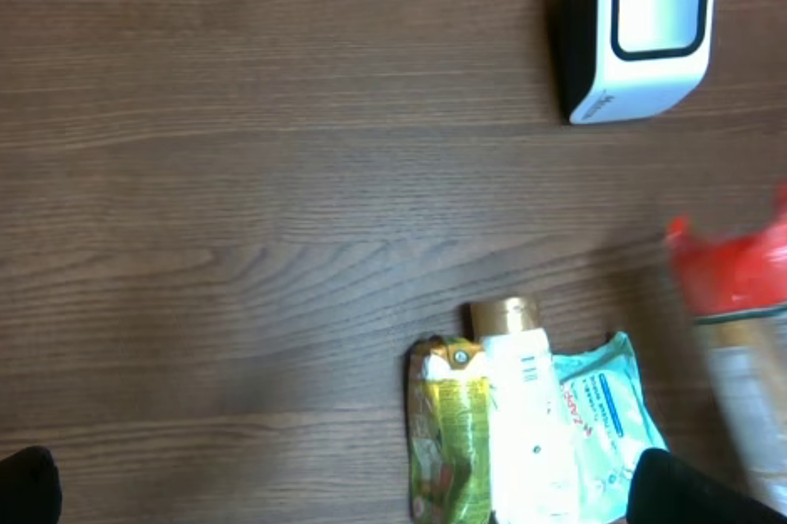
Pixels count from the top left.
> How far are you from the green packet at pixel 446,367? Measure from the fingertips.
Roughly 28 cm
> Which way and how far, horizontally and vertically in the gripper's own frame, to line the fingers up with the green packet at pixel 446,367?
Right 7 cm; down 13 cm
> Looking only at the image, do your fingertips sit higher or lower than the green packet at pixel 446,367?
Lower
